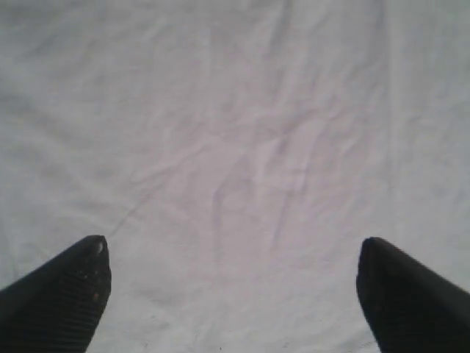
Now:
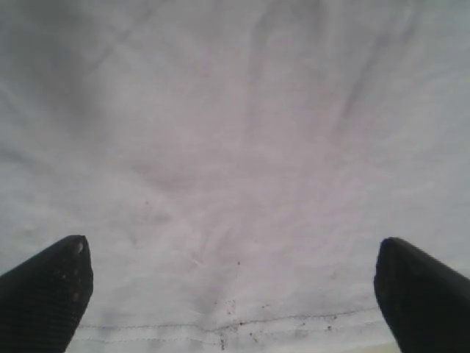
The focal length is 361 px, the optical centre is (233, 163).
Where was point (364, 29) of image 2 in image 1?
[285, 187]
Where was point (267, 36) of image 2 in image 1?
[229, 198]
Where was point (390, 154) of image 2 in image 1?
[313, 257]
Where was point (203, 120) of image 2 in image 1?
[193, 253]
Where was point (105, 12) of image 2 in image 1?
[127, 197]
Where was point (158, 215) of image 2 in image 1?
[166, 323]
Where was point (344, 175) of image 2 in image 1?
[288, 275]
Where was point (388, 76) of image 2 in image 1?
[303, 212]
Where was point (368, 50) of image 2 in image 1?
[289, 199]
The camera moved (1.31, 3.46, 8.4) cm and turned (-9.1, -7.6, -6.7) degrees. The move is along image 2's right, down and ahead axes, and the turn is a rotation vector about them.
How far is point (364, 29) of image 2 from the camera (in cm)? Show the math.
In image 1: (285, 187)
Lens distortion: small
Without the rotation = (285, 187) rotated by (9.1, 7.6, 6.7) degrees = (335, 138)
Shift in y = 138 - 29 = 109 px
Pixels from centre = 138 - 163 = -25 px
Depth = (focal length * move down - pixels from centre * move ahead) / shift = (361 * 3.46 - (-25) * 8.4) / 109 = (1249.06 - (-210)) / 109 = 1459.06 / 109 = 13.4 cm
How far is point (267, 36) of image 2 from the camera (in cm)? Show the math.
In image 1: (229, 198)
Lens distortion: small
Without the rotation = (229, 198) rotated by (9.1, 7.6, 6.7) degrees = (276, 143)
Shift in y = 143 - 36 = 107 px
Pixels from centre = 143 - 163 = -20 px
Depth = (focal length * move down - pixels from centre * move ahead) / shift = (361 * 3.46 - (-20) * 8.4) / 107 = (1249.06 - (-168)) / 107 = 1417.06 / 107 = 13.2 cm
